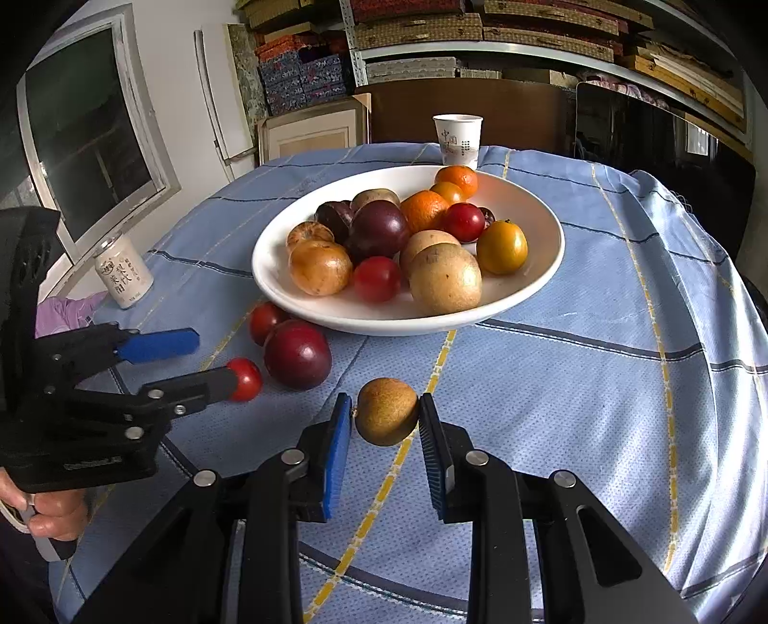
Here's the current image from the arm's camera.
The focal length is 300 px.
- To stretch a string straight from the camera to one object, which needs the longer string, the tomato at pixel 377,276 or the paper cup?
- The paper cup
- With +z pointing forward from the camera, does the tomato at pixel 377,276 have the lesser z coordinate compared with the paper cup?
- Yes
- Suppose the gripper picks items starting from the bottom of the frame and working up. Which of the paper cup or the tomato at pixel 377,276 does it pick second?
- The paper cup
